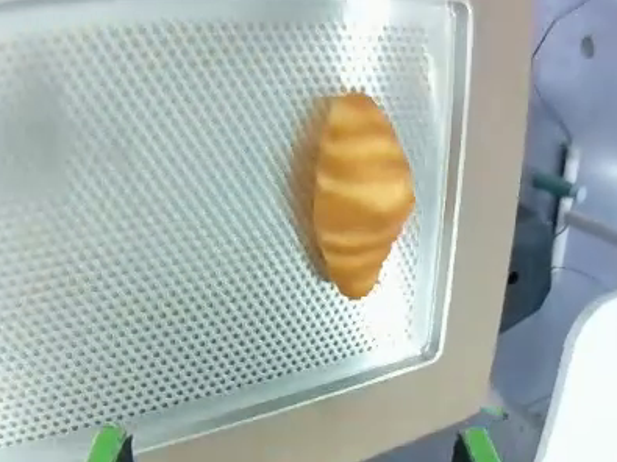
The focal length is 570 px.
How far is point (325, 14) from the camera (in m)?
0.33
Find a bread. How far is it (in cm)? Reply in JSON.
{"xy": [355, 195], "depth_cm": 34.2}
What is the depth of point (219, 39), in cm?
31.1
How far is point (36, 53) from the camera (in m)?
0.27
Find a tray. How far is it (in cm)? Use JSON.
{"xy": [25, 208], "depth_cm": 29.9}
